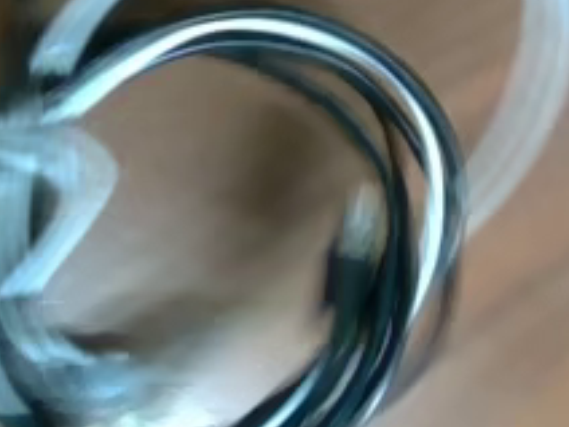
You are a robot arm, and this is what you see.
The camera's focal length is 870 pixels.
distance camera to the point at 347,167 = 26.3 cm
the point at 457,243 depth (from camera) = 28.4 cm
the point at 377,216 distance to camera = 27.0 cm
